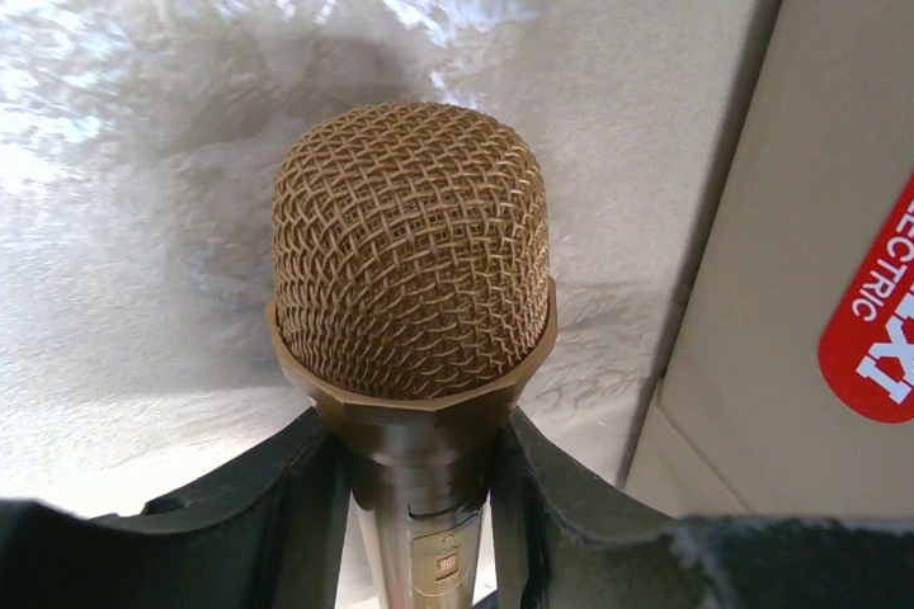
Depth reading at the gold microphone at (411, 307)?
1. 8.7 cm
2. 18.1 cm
1. 8.7 cm
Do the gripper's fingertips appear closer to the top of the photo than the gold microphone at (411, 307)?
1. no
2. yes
1. no
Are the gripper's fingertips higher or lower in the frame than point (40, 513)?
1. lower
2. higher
2. higher
